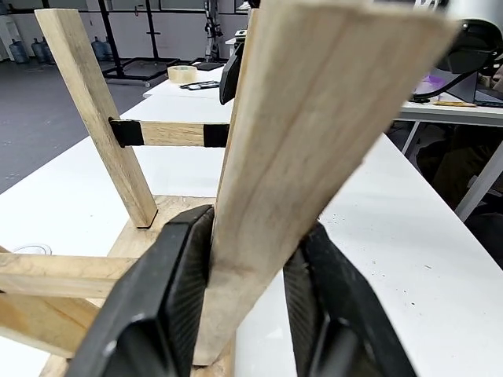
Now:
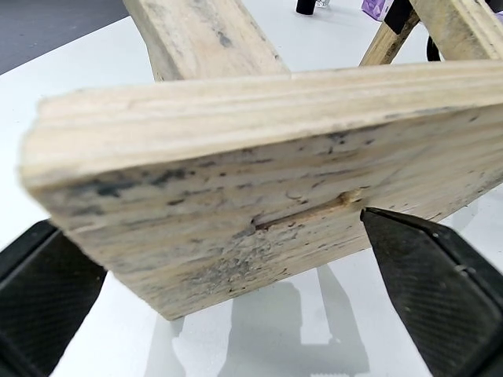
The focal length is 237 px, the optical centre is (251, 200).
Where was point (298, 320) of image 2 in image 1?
out of view
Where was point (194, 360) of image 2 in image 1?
out of view
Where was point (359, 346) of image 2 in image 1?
out of view
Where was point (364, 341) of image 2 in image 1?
out of view
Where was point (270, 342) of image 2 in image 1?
out of view
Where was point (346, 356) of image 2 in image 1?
out of view
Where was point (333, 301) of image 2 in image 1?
out of view
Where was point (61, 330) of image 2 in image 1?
on the gripper
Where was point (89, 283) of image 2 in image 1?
on the gripper
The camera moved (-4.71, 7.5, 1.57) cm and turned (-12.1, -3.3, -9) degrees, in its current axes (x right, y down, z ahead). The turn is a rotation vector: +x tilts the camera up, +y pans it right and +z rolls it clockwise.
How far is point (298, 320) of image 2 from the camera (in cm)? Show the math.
Match in image 1: out of view, so can't triangulate
Estimated depth ≈ 15.7 cm
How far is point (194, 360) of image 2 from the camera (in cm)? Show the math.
Match in image 1: out of view, so can't triangulate
Estimated depth ≈ 13.7 cm
